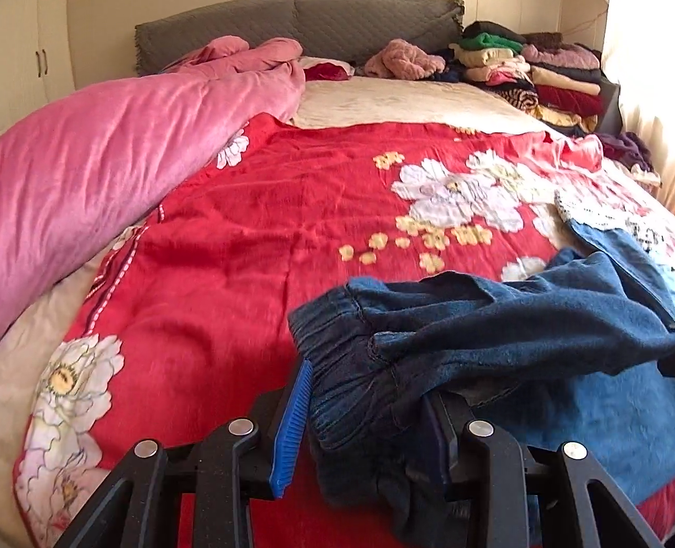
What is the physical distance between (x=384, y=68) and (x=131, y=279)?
1738 millimetres

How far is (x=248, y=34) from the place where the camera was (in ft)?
5.02

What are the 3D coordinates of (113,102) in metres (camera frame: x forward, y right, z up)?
(0.322, -0.317, 0.242)

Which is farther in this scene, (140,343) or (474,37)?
(474,37)

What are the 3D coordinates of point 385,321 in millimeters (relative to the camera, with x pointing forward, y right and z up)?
(129, 19, -19)

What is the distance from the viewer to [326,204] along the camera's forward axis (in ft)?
1.12

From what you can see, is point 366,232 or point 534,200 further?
point 534,200

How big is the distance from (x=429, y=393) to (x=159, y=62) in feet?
7.67

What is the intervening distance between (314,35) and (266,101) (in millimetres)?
1391

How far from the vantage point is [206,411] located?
176 mm

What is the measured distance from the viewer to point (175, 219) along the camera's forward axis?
1.081 ft

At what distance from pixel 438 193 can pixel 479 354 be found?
0.30 metres

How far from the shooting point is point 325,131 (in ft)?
1.84

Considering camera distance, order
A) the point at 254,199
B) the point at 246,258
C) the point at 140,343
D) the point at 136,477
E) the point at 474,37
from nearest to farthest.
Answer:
1. the point at 136,477
2. the point at 140,343
3. the point at 246,258
4. the point at 254,199
5. the point at 474,37

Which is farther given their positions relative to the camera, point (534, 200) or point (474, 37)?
point (474, 37)

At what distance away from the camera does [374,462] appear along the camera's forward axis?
0.13 metres

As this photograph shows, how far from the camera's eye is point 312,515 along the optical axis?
13.3 centimetres

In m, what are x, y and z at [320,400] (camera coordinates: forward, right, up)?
(0.125, -0.008, -0.051)

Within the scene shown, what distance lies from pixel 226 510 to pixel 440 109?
3.468ft

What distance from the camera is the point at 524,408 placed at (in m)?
0.12

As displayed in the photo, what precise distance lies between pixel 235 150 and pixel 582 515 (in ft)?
1.91

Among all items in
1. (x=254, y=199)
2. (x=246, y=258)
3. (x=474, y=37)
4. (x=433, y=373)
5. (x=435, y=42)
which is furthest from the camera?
(x=435, y=42)

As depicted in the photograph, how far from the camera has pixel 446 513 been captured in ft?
0.38
